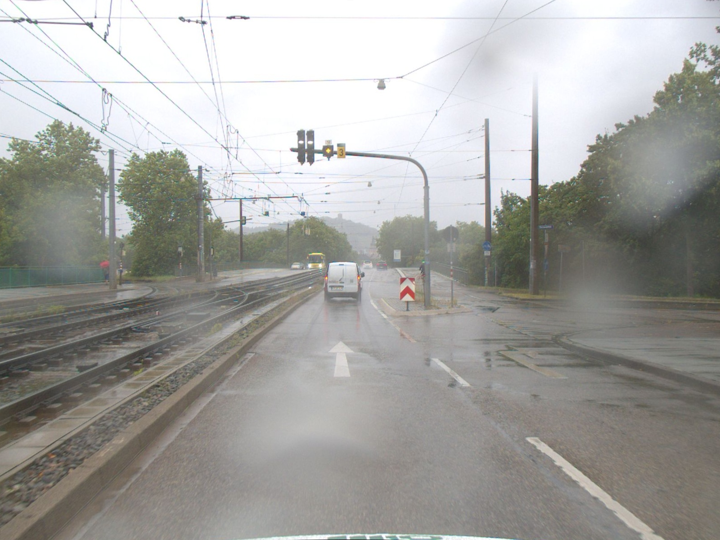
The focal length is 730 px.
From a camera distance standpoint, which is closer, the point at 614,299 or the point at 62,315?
the point at 62,315

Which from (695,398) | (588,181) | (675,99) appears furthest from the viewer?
(588,181)

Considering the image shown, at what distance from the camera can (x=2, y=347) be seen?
13717 mm

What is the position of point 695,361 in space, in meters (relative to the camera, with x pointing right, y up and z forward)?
(5.23, -1.36, 11.42)

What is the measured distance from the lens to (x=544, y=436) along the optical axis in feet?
22.6

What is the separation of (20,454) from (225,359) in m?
5.76

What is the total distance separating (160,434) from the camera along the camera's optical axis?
654 cm

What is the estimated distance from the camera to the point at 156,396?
7.59 meters

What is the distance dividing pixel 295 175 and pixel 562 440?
20.7 metres

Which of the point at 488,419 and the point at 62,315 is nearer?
the point at 488,419

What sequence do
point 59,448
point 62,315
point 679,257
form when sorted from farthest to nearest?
point 679,257, point 62,315, point 59,448

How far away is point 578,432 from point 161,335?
11.3m

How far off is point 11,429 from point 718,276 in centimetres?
4397

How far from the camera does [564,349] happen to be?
14680mm

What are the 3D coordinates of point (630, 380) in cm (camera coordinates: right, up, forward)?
(380, -149, 1029)

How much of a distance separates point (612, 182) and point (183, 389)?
36297mm

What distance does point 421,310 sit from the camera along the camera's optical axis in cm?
2472

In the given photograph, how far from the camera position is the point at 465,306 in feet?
89.4

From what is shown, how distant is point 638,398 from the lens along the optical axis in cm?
878

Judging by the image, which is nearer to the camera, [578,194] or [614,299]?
[614,299]

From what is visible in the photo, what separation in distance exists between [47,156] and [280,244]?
49.5 m

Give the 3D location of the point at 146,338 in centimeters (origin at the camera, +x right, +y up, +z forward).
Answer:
(-474, -144, 1601)

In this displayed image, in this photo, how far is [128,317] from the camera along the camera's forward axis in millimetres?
21937
